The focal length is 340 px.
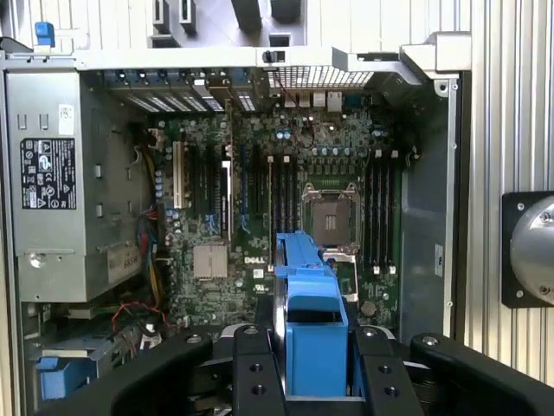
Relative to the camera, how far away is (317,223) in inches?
17.56

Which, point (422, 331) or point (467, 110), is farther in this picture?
point (422, 331)

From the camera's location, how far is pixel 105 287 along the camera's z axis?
0.35 metres

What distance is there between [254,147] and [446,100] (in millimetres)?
229

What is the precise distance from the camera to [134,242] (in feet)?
1.35

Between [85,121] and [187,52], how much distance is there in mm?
113

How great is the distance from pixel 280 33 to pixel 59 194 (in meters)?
0.33

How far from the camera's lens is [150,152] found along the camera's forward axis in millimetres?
435

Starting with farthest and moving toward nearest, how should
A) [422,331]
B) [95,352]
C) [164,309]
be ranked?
[164,309] → [422,331] → [95,352]

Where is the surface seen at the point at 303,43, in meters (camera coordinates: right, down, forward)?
(0.034, -0.223, 0.452)

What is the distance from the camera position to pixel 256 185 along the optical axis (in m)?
0.44

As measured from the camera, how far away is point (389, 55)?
0.994 feet

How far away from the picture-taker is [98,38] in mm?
460

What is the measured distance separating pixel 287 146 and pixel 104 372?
324mm

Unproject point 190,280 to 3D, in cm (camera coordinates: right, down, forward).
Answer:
(-11.6, 9.1, 45.7)

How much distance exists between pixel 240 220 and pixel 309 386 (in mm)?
322

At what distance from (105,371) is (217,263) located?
0.17 meters

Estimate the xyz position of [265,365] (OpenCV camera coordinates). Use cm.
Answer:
(-0.3, 4.2, 9.4)

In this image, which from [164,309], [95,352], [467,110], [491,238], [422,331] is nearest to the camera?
[467,110]

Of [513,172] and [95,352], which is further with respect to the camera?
[513,172]

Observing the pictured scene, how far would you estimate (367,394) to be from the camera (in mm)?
85

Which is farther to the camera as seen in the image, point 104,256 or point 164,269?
point 164,269

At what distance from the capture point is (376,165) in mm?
438
